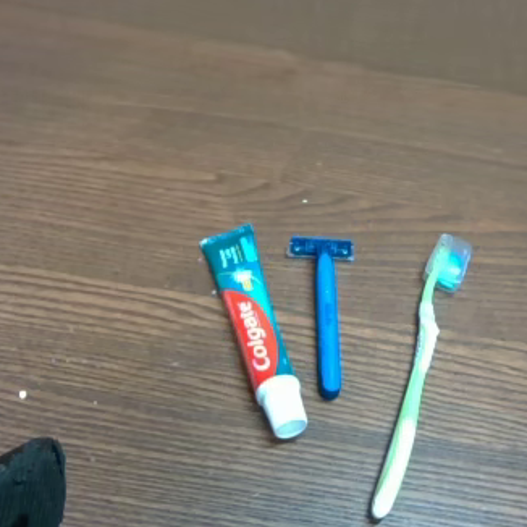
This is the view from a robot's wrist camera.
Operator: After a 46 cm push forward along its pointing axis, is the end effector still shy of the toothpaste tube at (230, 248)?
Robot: nope
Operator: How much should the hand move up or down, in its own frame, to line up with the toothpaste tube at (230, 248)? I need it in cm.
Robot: The up/down offset of the toothpaste tube at (230, 248) from the tool axis, in the end effector's frame, is 5.0 cm down.
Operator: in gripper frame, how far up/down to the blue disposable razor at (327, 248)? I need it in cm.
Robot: Go 5.8 cm down.
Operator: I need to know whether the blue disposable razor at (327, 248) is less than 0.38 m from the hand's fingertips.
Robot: yep
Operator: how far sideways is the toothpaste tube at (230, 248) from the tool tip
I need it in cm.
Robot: Should be 5.8 cm left.
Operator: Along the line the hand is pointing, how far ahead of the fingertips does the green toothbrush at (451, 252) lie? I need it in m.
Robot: 0.249 m forward.
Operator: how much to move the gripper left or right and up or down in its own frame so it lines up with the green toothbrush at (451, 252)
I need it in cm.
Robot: Move the gripper 8.3 cm right and 6.5 cm down.
